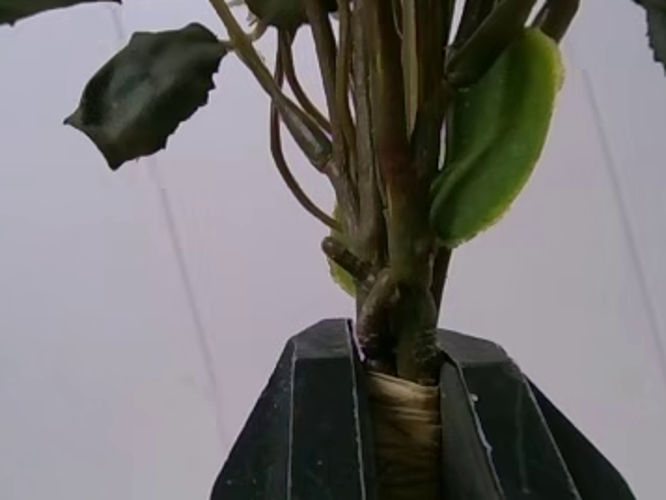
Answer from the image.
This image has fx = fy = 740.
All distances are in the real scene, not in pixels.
The spot at column 346, row 443 and the spot at column 480, row 198 sit about four centimetres from each other.
The actual distance between the spot at column 663, row 250 and the spot at column 416, row 62 is close to fifty-six centimetres.
The camera's distance to the spot at column 303, row 396 comes out to eight centimetres.
From the viewpoint of this photo, the spot at column 480, row 198 is nine centimetres away.
From where the picture was taken, the spot at column 480, row 96 is about nine centimetres away.
Between the spot at column 416, row 193 and the spot at column 663, row 250, the nearer to the camera turns out to be the spot at column 416, row 193.
The spot at column 416, row 62 lies at roughly nine centimetres from the camera.
The spot at column 346, row 443 has a depth from the camera of seven centimetres.
